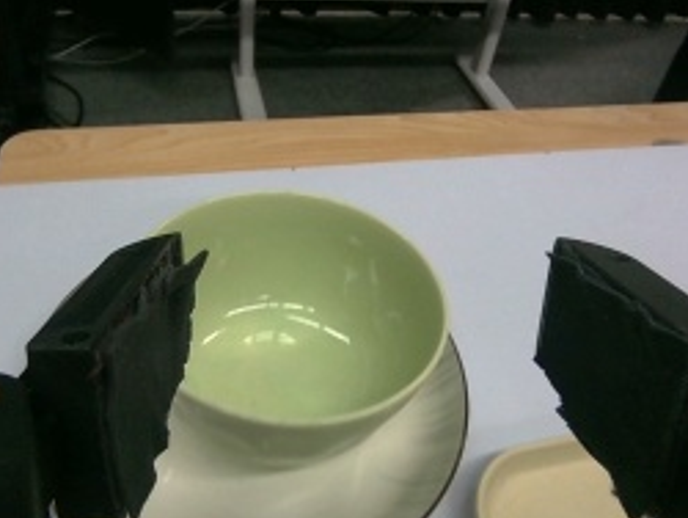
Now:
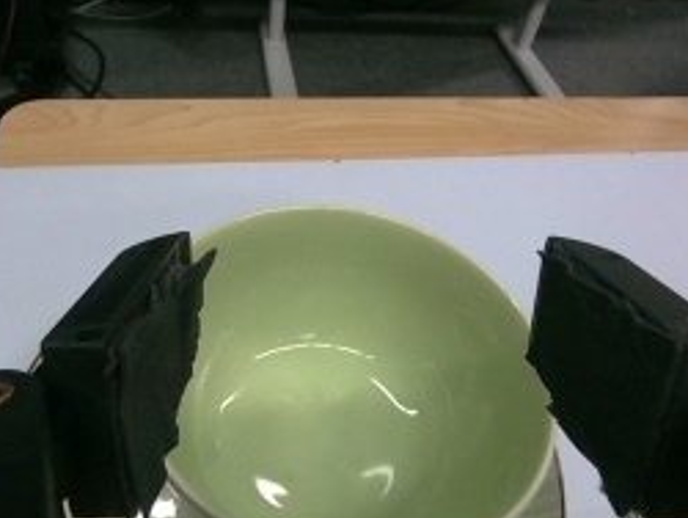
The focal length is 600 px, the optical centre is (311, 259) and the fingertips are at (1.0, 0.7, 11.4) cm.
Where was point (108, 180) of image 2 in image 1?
[99, 191]
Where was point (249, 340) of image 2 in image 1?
[216, 301]
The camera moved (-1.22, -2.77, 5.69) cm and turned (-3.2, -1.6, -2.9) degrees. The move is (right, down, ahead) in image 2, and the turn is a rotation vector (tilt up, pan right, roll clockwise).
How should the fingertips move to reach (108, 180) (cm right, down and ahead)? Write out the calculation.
In image 1: (99, 191)
Lens distortion: small
With the camera's turn undone = (99, 191) rotated by (3.2, 1.6, 2.9) degrees = (121, 147)
Shift in y = 147 - 180 = -33 px
Pixels from centre = 147 - 259 = -112 px
Depth = (focal length * move down - pixels from centre * move ahead) / shift = (600 * (-2.77) - (-112) * 5.69) / (-33) = (-1662 - (-637.28)) / (-33) = -1024.72 / (-33) = 31.1 cm
Right of the camera = (x - centre x) * depth / focal length = (108 - 311) * 31.1 / 600 = -10.5 cm
Down from the camera = (y - centre y) * depth / focal length = (180 - 259) * 31.1 / 600 = -4.1 cm
From the fingertips = (right, down, depth) - fingertips = (-10.5, -4.1, 31.1) - (1.0, 0.7, 11.4) = (-11.5, -4.8, 19.7) cm
Between the fingers? no
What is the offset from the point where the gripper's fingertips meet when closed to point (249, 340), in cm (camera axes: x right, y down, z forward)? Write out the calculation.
In image 1: (216, 301)
Lens distortion: small
With the camera's turn undone = (216, 301) rotated by (3.2, 1.6, 2.9) degrees = (232, 263)
Shift in y = 263 - 340 = -77 px
Pixels from centre = 263 - 259 = 4 px
Depth = (focal length * move down - pixels from centre * move ahead) / shift = (600 * (-2.77) - 4 * 5.69) / (-77) = (-1662 - 22.76) / (-77) = -1684.76 / (-77) = 21.9 cm
Right of the camera = (x - centre x) * depth / focal length = (249 - 311) * 21.9 / 600 = -2.3 cm
Down from the camera = (y - centre y) * depth / focal length = (340 - 259) * 21.9 / 600 = 3.0 cm
From the fingertips = (right, down, depth) - fingertips = (-2.3, 3.0, 21.9) - (1.0, 0.7, 11.4) = (-3.3, 2.3, 10.5) cm
Between the fingers? no
